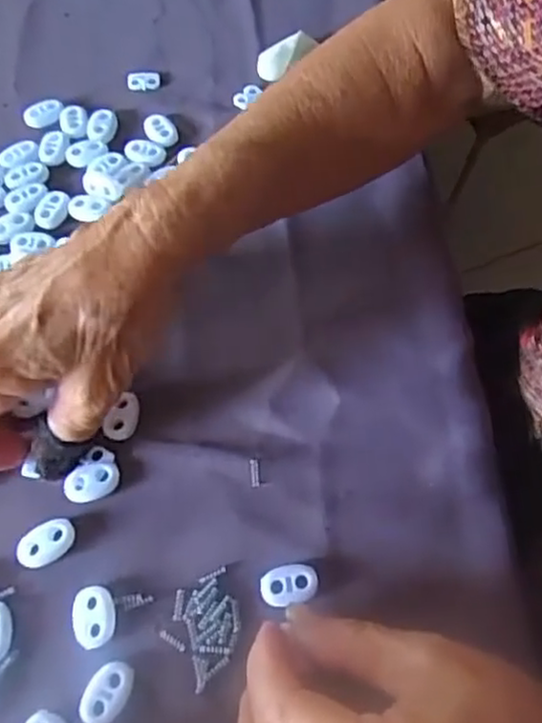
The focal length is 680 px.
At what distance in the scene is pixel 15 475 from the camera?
1.030 feet

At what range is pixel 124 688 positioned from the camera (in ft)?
0.904

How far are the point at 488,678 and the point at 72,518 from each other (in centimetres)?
17.8

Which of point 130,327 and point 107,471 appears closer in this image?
point 130,327

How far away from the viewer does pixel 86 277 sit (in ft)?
0.832

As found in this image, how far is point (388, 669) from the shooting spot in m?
0.241

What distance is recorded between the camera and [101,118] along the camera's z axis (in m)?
0.390

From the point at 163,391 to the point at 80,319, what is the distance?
3.11 inches

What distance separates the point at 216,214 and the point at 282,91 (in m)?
0.063

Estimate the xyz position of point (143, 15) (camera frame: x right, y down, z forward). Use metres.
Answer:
(-0.081, -0.225, 0.437)

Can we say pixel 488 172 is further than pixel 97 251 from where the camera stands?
Yes

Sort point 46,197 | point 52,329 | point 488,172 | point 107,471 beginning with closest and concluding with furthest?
point 52,329 < point 107,471 < point 46,197 < point 488,172

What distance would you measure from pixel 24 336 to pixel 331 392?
13.5 centimetres

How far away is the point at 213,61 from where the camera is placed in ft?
1.335

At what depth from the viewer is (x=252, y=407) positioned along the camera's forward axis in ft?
1.053

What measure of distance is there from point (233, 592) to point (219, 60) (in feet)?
0.988

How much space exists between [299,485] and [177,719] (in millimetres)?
98

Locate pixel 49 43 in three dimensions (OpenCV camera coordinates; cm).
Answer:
(-13.6, -19.9, 42.6)

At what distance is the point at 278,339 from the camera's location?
13.04 inches

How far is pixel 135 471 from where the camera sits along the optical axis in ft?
1.018

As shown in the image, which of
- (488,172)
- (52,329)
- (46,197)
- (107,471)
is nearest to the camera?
(52,329)

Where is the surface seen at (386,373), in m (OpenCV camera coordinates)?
(0.056, 0.005, 0.322)

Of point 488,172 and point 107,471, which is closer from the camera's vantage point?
point 107,471
